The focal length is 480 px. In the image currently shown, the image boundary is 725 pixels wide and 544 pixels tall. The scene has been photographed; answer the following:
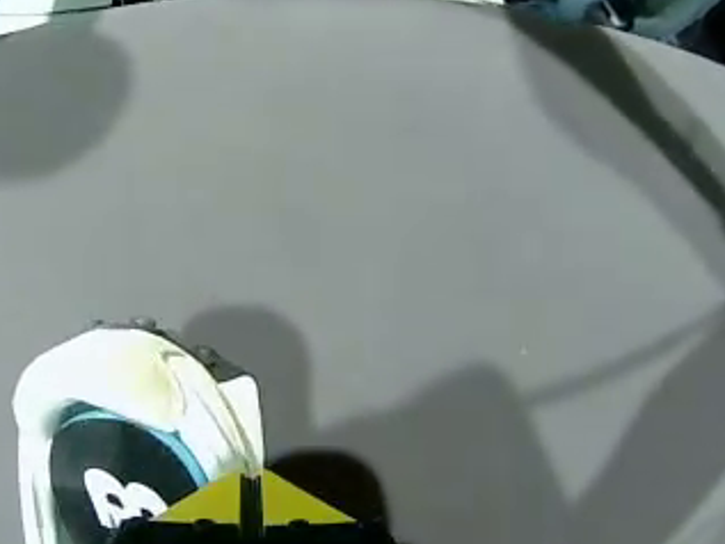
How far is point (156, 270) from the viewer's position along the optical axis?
23.7 centimetres

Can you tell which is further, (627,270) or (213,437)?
(627,270)

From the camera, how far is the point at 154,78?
275 millimetres

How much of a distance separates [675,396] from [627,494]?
0.076 metres

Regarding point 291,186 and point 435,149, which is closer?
point 291,186

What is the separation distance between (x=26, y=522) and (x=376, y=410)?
0.550ft

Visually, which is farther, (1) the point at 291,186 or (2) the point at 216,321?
(1) the point at 291,186

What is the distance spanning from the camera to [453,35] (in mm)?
333

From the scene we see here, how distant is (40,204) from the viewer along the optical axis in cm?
23.4

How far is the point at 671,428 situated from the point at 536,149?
209 millimetres

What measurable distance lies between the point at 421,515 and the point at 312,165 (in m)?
0.199

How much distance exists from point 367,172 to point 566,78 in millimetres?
201

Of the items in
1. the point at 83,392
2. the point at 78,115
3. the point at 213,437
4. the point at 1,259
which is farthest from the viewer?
the point at 78,115

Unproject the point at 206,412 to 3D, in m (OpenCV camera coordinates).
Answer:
(-0.045, 0.042, 0.133)

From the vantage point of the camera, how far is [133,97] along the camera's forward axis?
0.268m

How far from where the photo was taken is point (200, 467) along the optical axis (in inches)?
5.09

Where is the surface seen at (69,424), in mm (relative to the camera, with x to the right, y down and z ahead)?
(-86, 46, 120)

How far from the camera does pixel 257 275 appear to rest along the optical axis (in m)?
0.246

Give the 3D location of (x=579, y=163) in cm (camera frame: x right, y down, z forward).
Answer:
(15.7, -7.7, 31.6)

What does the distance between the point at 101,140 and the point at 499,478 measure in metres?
0.300

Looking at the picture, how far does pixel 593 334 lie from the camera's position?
27.5cm

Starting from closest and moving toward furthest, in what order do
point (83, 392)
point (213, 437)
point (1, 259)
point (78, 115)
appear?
1. point (83, 392)
2. point (213, 437)
3. point (1, 259)
4. point (78, 115)

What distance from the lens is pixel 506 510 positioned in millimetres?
232
